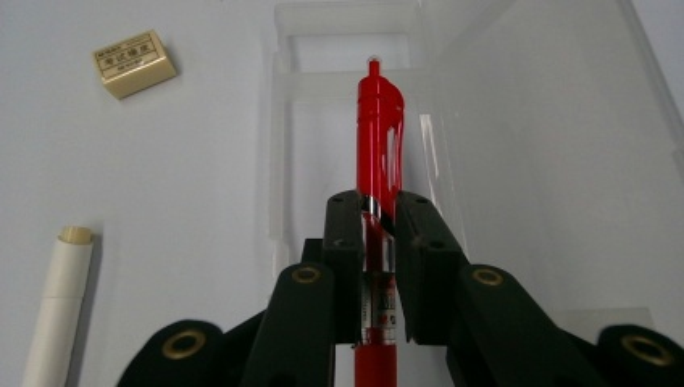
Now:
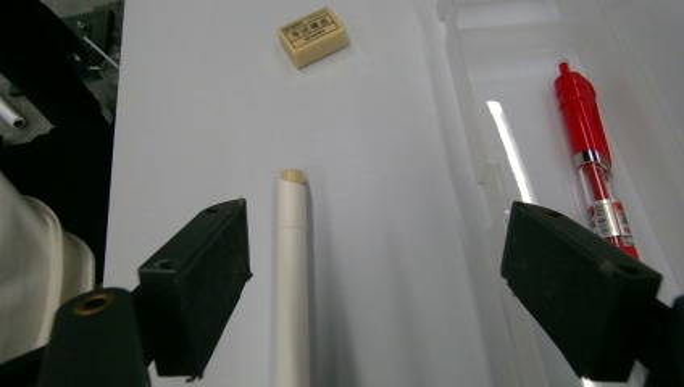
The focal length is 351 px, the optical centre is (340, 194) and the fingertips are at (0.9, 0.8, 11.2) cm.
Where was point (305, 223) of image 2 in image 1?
[81, 288]
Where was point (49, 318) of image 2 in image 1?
out of view
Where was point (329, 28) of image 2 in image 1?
[149, 56]
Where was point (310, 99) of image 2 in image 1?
[124, 136]
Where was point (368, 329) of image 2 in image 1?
out of view
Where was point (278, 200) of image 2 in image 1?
[49, 265]
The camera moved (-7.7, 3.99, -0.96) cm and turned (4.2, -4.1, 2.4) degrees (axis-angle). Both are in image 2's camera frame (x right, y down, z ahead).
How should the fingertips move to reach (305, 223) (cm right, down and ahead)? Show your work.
In image 1: (81, 288)
Lens distortion: small
Without the rotation = (81, 288) rotated by (-4.2, 4.1, -2.4) degrees = (117, 321)
Disparity in x = 117 - 305 = -188 px
Pixels from centre = 117 - 340 = -223 px
Depth = (focal length * move right - pixels from centre * move ahead) / disparity = (351 * (-7.7) - (-223) * (-0.96)) / (-188) = (-2702.7 - 214.08) / (-188) = -2916.78 / (-188) = 15.5 cm
Right of the camera = (x - centre x) * depth / focal length = (305 - 340) * 15.5 / 351 = -1.5 cm
Down from the camera = (y - centre y) * depth / focal length = (223 - 194) * 15.5 / 351 = 1.3 cm
From the fingertips = (right, down, depth) - fingertips = (-1.5, 1.3, 15.5) - (0.9, 0.8, 11.2) = (-2.4, 0.5, 4.3) cm
Is that point where the fingertips would close? no
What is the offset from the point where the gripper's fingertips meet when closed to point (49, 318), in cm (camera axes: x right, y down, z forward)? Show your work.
In image 1: out of view, so can't triangulate
Estimated depth ~ 22.8 cm
Right of the camera ~ -19.1 cm
Down from the camera ~ 8.1 cm
From the fingertips = (right, down, depth) - fingertips = (-19.1, 8.1, 22.8) - (0.9, 0.8, 11.2) = (-20.0, 7.3, 11.6) cm
Is that point where the fingertips would close? no
